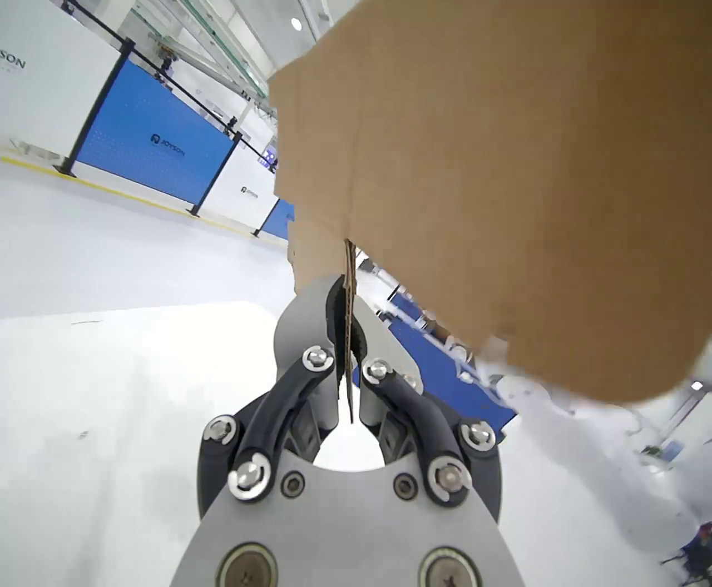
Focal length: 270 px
How far is pixel column 376, row 339 from where the picture was taken? 0.10 meters
how far away is pixel column 376, row 339 from pixel column 144, row 448 0.25 meters
Calculate the distance from pixel column 182, row 119 to pixel column 159, row 556. 3.45 meters
Estimate how far from the lens pixel column 199, row 139 is. 2.82 meters
Of the two, pixel column 211, row 277 and pixel column 144, row 448, which is closest to the camera? Pixel column 144, row 448
Distance, pixel column 211, row 277 to pixel column 199, row 139? 1.71 meters
Does the camera see pixel column 106, row 49 from a shorter distance than pixel column 182, row 119? Answer yes or no. Yes
What is the depth value of pixel column 159, row 556? 0.17 meters
